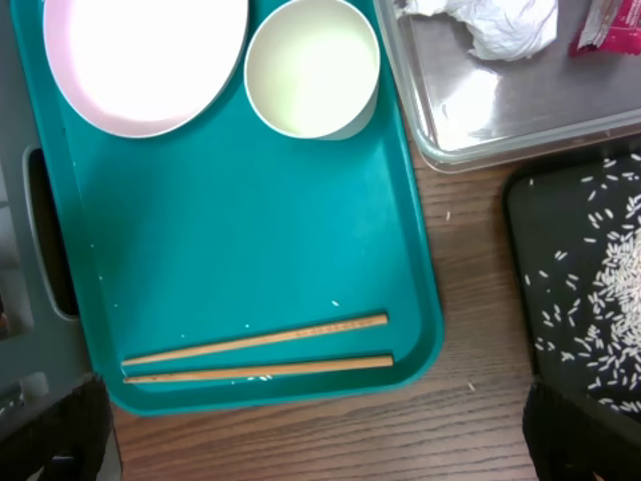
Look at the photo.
**Let me know the depth of the point at (553, 246). I need it in inches. A rough figure will do. Return JSON.**
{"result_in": 11}

**I need the actual distance from the point at (74, 50) to the point at (275, 175), not the on-screen one. I need it in inches. A rough figure will do. Return JSON.**
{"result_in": 8}

**whats closer to the camera the point at (7, 210) or the point at (433, 43)
Return JSON.**
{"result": "point at (433, 43)"}

**Roughly how far is the point at (553, 246) from the point at (433, 43) in the actual scene? I need it in inches. A rough figure will do. Return JSON.**
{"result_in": 6}

**How far off is the point at (275, 175) from whoever took this picture? I need it in inches. A rough figure will do. Return JSON.**
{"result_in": 13}

**Compute the depth of the point at (477, 325) in camera coordinates. I need it in inches. A rough figure will do. Return JSON.**
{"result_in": 12}

**what is distance of the point at (74, 50) to the camera
I need it in inches. A rough figure will do. Return JSON.**
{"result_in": 14}

